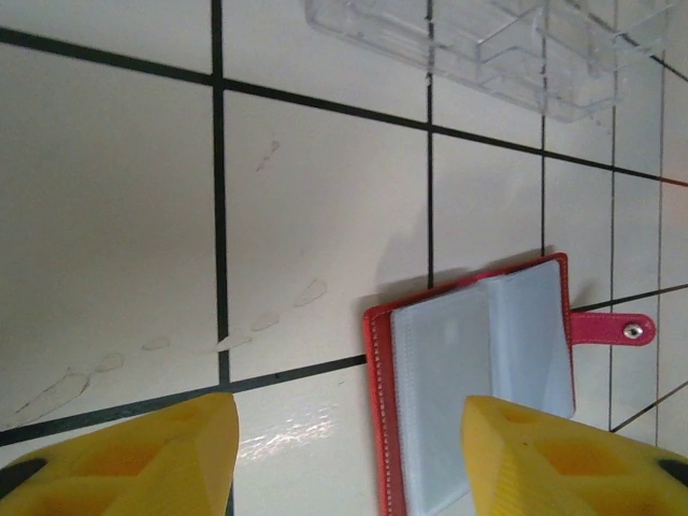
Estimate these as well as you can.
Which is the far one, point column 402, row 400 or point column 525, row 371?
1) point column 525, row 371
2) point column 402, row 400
1
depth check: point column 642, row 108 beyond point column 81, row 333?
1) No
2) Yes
2
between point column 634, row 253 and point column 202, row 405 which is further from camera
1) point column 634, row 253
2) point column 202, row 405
1
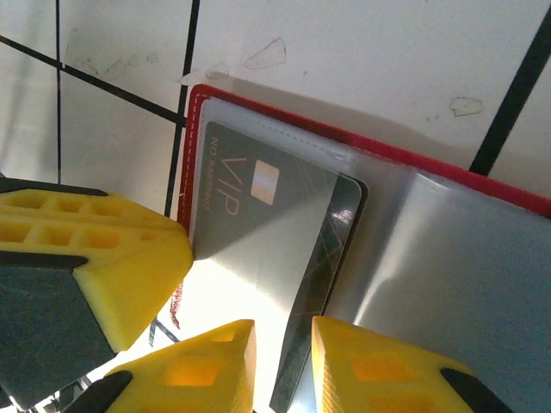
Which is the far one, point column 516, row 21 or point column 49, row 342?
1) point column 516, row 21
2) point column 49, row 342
2
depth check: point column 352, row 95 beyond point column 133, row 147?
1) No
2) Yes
1
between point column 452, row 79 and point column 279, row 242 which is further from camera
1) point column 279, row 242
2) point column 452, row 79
1
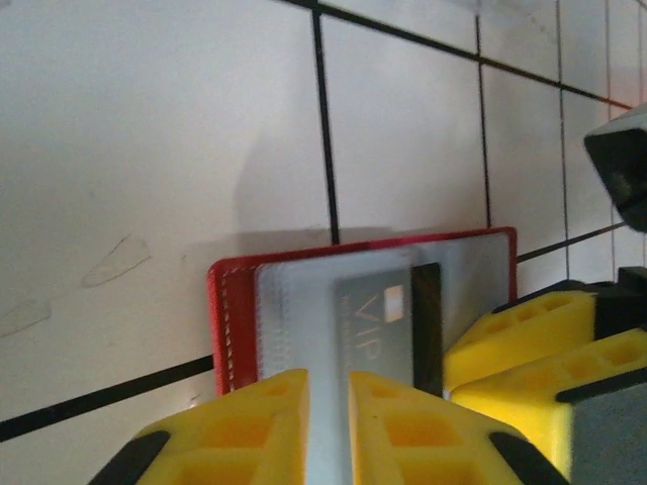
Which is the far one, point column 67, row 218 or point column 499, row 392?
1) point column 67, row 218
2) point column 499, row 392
2
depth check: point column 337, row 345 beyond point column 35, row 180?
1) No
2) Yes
2
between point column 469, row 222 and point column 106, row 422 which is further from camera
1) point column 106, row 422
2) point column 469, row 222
2
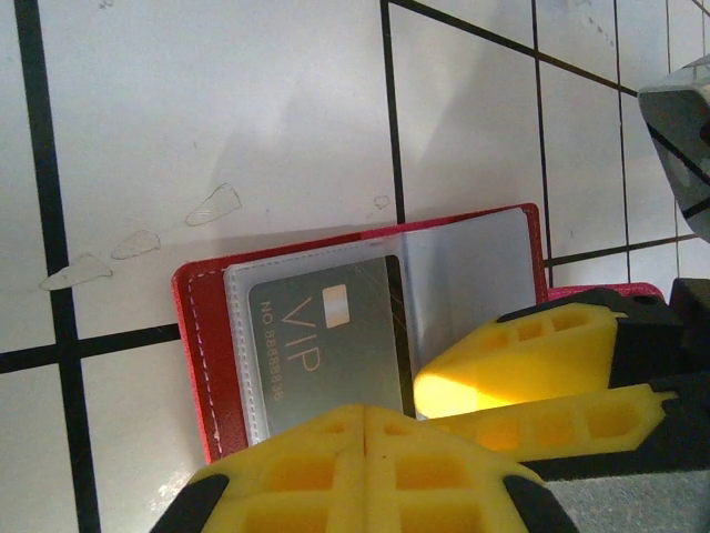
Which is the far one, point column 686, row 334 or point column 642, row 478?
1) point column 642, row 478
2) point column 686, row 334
2
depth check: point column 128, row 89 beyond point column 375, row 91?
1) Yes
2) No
2
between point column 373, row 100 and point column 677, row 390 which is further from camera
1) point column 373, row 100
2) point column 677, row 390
1
